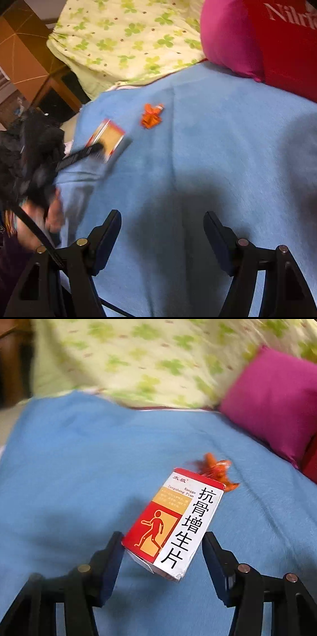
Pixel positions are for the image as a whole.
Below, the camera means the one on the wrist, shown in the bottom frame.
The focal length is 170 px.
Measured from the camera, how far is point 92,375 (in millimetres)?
565

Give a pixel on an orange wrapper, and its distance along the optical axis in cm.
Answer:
[218, 471], 25.5 cm

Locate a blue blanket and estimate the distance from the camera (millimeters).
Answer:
[64, 481], 256 millimeters

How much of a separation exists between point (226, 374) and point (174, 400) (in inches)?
11.66

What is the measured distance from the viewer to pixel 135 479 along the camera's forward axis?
0.268 meters

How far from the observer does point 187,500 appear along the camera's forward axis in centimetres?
13.0

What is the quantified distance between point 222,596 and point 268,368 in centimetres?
61.3

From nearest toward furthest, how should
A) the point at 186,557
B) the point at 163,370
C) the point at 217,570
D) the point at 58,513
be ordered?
the point at 217,570 → the point at 186,557 → the point at 58,513 → the point at 163,370

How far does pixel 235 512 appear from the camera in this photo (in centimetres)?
22.4

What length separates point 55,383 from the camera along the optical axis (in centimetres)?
64.3

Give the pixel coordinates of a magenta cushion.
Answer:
(280, 403)

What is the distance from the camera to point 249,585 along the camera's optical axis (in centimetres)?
6.0

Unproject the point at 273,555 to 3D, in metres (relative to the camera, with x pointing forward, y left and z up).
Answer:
(0.168, -0.149, -0.098)

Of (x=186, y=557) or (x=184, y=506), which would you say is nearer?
(x=186, y=557)

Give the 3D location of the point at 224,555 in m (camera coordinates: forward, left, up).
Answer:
(0.086, -0.037, -0.044)

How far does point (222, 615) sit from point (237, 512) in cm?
14.2

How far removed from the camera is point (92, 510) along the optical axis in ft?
0.714

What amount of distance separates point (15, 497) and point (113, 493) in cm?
18.2

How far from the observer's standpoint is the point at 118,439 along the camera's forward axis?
14.70 inches

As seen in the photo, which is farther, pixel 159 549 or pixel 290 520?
pixel 290 520

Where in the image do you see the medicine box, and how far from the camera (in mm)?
(176, 523), 118 mm
